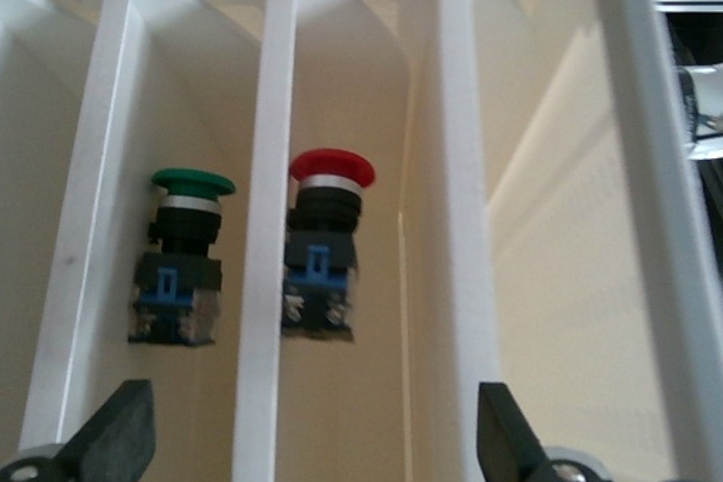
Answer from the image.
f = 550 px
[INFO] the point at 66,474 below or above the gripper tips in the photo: below
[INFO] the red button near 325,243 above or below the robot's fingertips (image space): above
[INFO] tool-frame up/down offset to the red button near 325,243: up: 0.041 meters
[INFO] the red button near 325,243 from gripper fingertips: 0.078 meters
